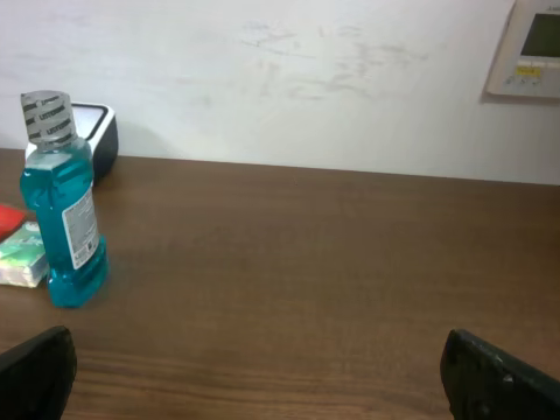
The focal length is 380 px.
| the spot at pixel <492, 93> z-depth | 59.3 cm |
| deeper of the spot at pixel <532, 135> and the spot at pixel <63, 96> | the spot at pixel <532, 135> |
| the spot at pixel <525, 25> z-depth | 54.2 cm |
| the spot at pixel <72, 364> z-depth | 9.2 cm |
